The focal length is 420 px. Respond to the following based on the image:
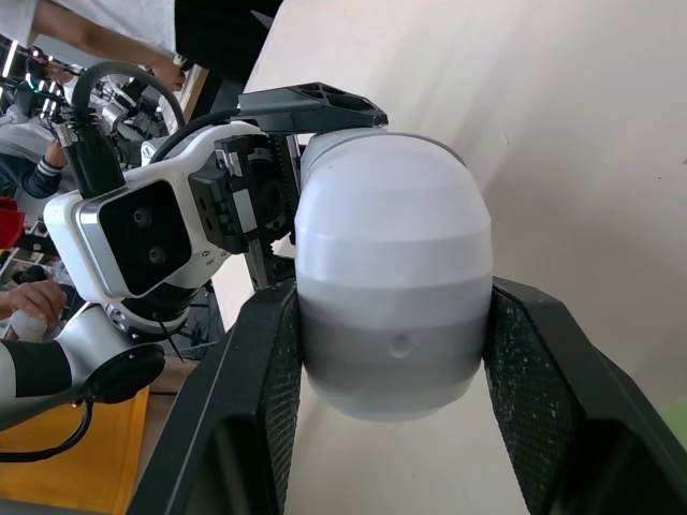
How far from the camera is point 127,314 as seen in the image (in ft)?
1.050

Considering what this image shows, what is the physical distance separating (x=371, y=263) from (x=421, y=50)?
0.272 meters

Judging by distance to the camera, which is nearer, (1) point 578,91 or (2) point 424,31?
(1) point 578,91

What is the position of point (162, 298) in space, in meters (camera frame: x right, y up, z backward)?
(-0.127, -0.027, -0.290)

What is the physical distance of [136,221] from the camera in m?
0.171

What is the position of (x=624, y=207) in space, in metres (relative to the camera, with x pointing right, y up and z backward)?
(0.102, 0.019, -0.153)

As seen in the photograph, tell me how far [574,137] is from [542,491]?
0.512 ft

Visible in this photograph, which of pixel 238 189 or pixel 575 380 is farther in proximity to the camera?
pixel 238 189

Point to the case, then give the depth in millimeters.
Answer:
(391, 268), 78 millimeters

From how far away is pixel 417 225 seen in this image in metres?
0.080

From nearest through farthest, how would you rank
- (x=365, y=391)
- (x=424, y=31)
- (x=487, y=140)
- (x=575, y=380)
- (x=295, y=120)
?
(x=575, y=380) < (x=365, y=391) < (x=295, y=120) < (x=487, y=140) < (x=424, y=31)

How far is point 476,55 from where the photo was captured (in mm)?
245

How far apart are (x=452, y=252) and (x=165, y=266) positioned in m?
0.144

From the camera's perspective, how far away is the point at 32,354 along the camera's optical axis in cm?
33.7

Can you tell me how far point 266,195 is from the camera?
18.5cm

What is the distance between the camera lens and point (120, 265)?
16.6cm

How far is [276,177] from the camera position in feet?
0.613

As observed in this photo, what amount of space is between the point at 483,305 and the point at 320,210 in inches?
1.47
